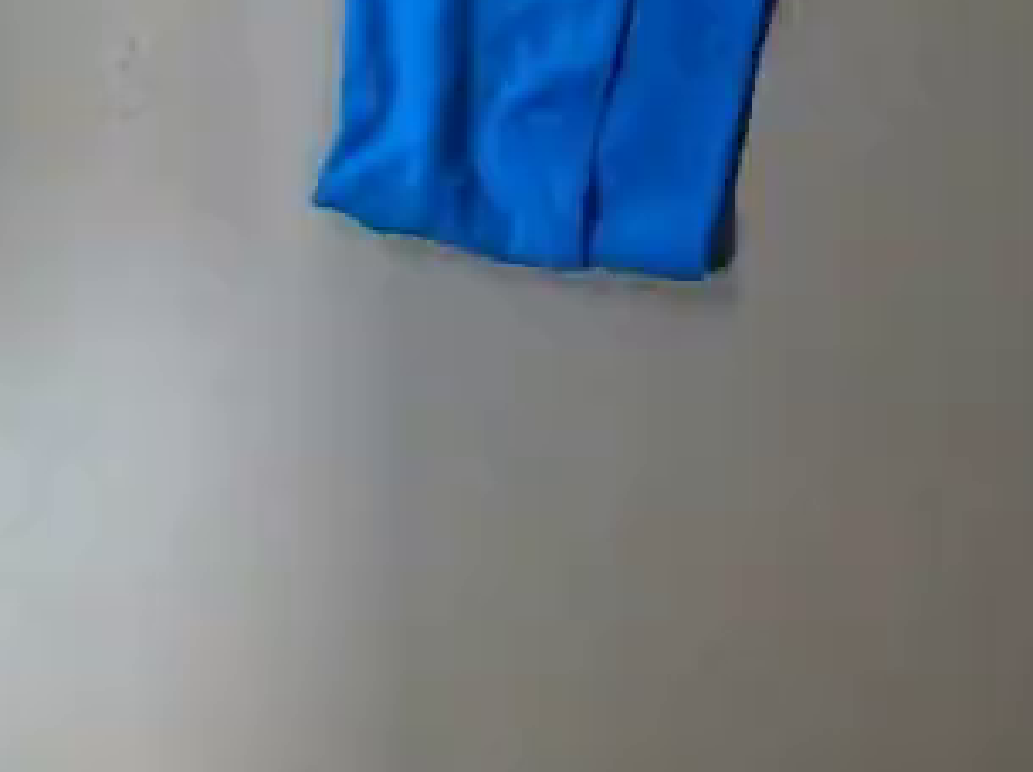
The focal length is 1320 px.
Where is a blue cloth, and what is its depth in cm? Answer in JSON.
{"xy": [550, 49], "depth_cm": 54.0}
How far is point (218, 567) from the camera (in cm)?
59.6
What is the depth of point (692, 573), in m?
0.590
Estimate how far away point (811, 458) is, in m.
0.578
